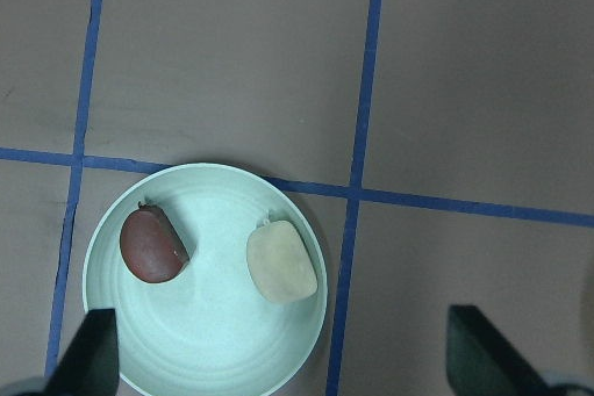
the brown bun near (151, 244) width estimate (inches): 1.8
